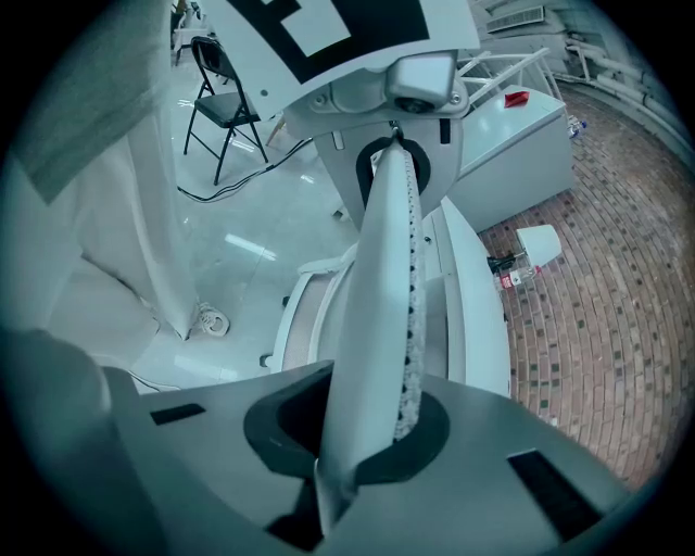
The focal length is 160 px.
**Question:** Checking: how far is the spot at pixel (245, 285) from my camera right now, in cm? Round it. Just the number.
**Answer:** 74

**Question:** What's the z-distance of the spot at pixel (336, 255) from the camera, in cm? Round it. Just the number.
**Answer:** 111

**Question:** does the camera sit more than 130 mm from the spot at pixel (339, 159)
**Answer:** No.

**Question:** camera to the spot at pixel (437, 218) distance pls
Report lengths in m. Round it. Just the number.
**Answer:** 0.61

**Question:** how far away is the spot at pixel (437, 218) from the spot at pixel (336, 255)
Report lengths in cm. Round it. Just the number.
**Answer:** 68

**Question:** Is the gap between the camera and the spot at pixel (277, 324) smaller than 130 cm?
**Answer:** Yes.

